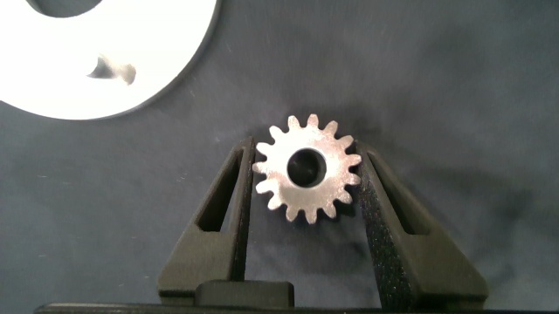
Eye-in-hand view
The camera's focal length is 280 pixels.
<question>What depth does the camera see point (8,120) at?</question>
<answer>Approx. 138 mm.</answer>
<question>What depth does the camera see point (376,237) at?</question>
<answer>Approx. 94 mm.</answer>
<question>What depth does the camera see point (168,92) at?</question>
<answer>Approx. 136 mm.</answer>
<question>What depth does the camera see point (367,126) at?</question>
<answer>Approx. 135 mm.</answer>
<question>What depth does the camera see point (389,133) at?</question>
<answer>Approx. 135 mm.</answer>
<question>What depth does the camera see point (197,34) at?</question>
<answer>Approx. 127 mm.</answer>
